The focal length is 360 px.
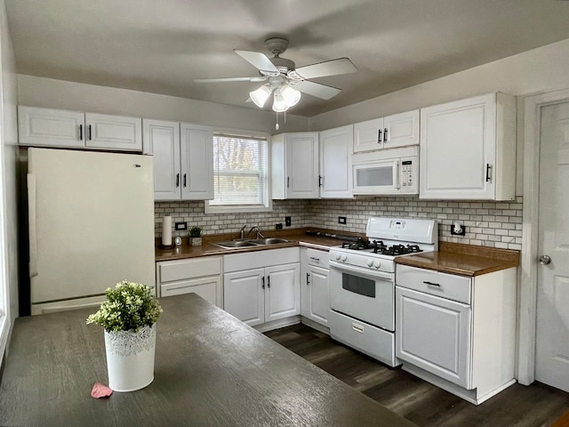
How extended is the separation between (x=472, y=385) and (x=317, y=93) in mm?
2265

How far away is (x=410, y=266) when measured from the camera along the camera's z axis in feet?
9.08

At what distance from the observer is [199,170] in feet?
11.9

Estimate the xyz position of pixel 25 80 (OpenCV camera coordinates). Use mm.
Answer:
(-2190, -1123, 3047)

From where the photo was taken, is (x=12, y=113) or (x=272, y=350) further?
(x=12, y=113)

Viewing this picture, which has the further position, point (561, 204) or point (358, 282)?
point (358, 282)

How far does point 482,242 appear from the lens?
116 inches

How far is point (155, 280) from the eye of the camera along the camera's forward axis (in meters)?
3.00

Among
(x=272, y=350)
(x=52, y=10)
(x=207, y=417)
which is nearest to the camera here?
(x=207, y=417)

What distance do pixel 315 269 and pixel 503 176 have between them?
1905 millimetres

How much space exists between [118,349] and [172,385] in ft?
0.65

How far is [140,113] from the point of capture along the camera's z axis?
141 inches

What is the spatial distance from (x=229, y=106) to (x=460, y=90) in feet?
7.85

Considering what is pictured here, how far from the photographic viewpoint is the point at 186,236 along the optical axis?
3.87 m

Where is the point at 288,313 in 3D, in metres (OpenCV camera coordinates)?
(0.04, 1.07, 3.87)

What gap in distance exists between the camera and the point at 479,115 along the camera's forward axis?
2641 mm

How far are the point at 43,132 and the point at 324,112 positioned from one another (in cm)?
299

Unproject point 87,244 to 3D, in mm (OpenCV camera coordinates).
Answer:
(-1418, 221, 2598)

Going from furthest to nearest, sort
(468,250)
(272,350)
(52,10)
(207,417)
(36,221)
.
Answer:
(468,250) → (36,221) → (52,10) → (272,350) → (207,417)

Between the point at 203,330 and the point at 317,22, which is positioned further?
the point at 317,22

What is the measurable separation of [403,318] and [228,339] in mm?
1826

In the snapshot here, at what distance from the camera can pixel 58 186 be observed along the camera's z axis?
2.50 m

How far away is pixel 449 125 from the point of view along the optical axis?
2.83 meters
